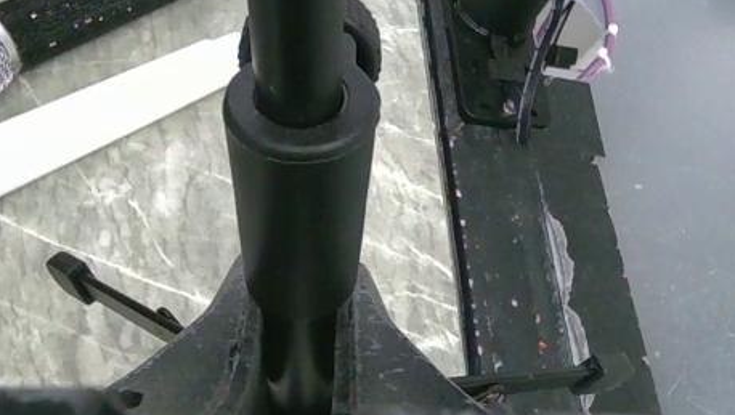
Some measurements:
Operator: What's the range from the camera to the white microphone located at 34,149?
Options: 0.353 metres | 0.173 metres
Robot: 0.353 metres
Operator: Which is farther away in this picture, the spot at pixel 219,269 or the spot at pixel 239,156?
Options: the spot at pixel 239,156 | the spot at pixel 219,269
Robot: the spot at pixel 219,269
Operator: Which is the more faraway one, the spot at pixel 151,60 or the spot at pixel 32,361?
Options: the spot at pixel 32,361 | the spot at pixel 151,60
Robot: the spot at pixel 151,60
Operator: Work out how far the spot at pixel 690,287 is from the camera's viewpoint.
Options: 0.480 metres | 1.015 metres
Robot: 0.480 metres
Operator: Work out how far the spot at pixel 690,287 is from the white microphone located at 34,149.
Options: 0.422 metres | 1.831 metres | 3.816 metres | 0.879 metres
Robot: 0.422 metres
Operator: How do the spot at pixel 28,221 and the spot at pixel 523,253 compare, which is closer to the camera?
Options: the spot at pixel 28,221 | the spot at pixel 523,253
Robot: the spot at pixel 28,221
